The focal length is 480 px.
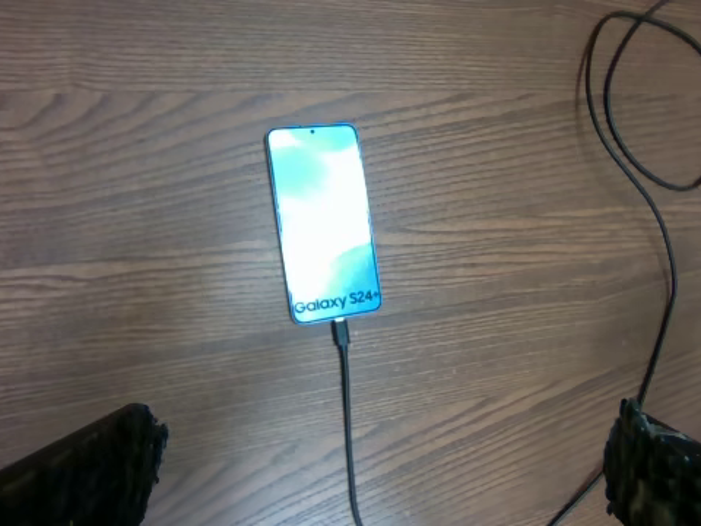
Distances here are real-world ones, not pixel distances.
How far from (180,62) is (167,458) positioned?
11.76 inches

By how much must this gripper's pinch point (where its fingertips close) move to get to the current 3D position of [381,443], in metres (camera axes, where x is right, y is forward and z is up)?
(0.020, 0.306, -0.119)

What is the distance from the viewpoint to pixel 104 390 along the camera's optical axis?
13.90 inches

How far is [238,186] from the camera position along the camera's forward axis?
1.251 ft

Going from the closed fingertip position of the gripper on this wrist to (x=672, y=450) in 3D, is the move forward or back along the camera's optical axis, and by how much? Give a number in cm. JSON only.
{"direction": "back", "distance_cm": 2.4}

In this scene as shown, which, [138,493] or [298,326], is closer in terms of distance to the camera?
[138,493]

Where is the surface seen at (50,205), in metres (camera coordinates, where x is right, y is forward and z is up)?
(-0.210, 0.350, 0.041)

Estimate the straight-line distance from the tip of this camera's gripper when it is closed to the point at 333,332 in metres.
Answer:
0.298

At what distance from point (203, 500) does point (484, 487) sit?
0.240 m

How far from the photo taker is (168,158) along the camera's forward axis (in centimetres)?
37.0

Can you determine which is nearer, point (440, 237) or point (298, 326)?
point (298, 326)

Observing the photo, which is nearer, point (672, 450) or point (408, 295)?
point (672, 450)

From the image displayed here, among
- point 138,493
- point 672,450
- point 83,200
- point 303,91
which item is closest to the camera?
point 672,450

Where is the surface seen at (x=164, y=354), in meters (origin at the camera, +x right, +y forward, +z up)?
(-0.137, 0.364, -0.068)

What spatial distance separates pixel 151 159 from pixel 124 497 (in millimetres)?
321

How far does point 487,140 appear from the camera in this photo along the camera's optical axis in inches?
17.23

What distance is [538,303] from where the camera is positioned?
17.48 inches

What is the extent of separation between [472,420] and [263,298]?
0.216 m

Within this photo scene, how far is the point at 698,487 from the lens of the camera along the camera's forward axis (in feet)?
0.214

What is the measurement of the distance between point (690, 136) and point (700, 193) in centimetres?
6.5

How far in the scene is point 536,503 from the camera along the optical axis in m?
0.435

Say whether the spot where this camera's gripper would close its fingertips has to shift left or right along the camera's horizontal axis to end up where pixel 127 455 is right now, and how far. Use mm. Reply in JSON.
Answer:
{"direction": "left", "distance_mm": 47}

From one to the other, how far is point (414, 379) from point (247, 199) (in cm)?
20.5

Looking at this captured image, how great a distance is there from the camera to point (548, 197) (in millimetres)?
452

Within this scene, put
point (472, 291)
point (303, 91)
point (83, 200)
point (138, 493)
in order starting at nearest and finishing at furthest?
point (138, 493) < point (83, 200) < point (303, 91) < point (472, 291)

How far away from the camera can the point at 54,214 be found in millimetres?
350

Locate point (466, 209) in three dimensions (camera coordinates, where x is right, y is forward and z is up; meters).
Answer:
(0.107, 0.429, 0.049)
